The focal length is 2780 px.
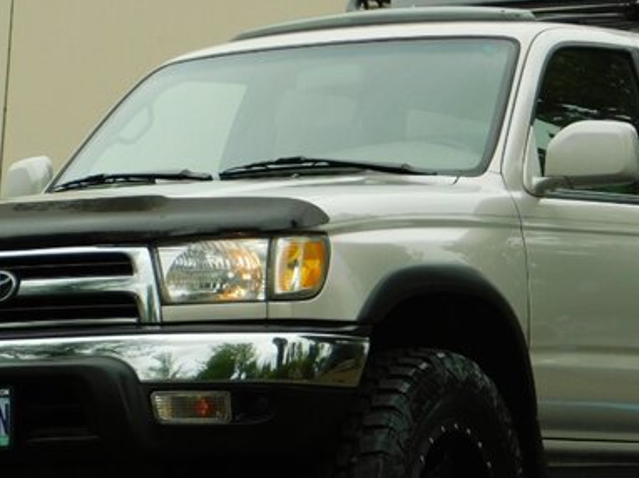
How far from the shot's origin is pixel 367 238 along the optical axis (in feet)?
24.3

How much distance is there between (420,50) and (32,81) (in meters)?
10.7

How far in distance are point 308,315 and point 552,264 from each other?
3.66ft

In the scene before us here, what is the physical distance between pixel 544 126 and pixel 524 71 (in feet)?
0.59

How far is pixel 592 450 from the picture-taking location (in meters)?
8.34

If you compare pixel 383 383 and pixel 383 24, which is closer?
pixel 383 383

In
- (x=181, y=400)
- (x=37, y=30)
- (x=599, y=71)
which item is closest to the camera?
(x=181, y=400)

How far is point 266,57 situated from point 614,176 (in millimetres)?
1542

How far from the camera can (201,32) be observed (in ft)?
61.4

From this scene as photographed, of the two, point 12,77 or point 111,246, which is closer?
point 111,246

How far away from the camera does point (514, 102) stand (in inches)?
330

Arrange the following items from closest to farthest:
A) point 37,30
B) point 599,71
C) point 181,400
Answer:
point 181,400 < point 599,71 < point 37,30

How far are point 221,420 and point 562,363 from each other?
1.41 m

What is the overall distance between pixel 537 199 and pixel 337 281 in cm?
107

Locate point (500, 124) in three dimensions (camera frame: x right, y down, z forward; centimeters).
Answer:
(54, -34, 829)

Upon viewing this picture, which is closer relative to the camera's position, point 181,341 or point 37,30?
point 181,341

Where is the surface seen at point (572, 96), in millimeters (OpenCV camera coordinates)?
(795, -449, 8713)

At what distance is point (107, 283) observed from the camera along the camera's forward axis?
7355 mm

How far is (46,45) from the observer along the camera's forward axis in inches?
756

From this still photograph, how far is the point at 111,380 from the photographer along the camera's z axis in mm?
7116

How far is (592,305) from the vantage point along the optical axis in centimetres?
826

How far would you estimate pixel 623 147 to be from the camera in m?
8.04

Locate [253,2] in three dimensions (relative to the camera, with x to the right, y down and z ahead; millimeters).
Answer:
(-442, -1585, 18650)
